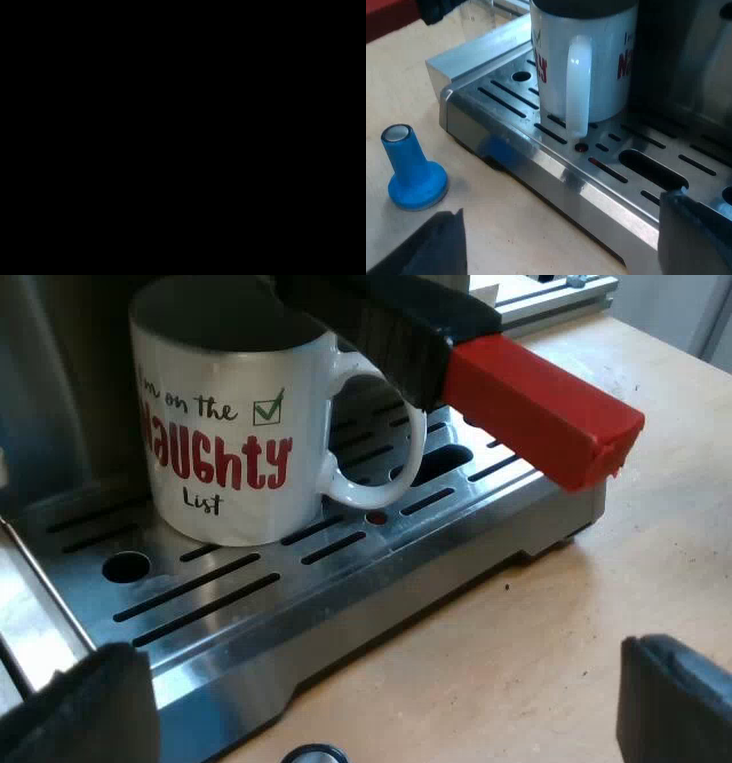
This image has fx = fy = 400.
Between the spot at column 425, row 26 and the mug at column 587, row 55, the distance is 40.7 cm.
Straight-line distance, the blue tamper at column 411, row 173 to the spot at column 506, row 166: 7.8 cm.
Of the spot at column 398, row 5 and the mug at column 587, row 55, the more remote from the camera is the mug at column 587, row 55.
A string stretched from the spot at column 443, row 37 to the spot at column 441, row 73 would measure 17.7 cm.
